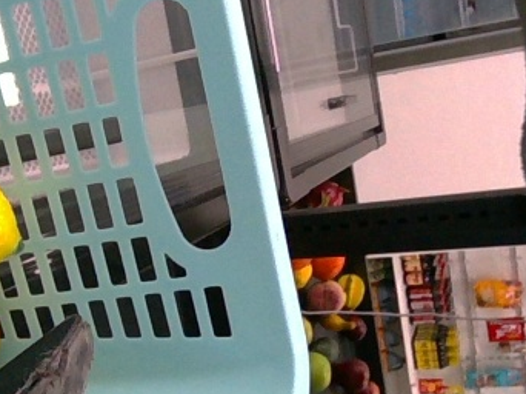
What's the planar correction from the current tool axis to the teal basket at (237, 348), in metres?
left: 0.03 metres, down: 0.13 metres
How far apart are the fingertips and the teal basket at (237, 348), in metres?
about 0.19 metres
